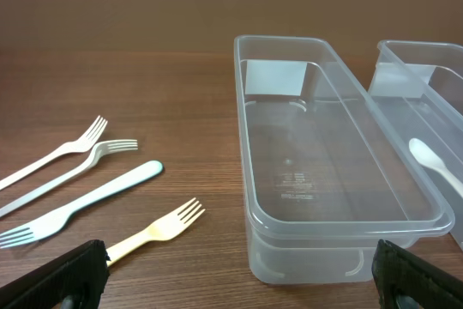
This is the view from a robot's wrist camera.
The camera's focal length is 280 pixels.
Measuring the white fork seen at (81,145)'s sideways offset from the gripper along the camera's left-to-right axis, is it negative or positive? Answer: negative
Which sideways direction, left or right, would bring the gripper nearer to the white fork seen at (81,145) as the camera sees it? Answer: left
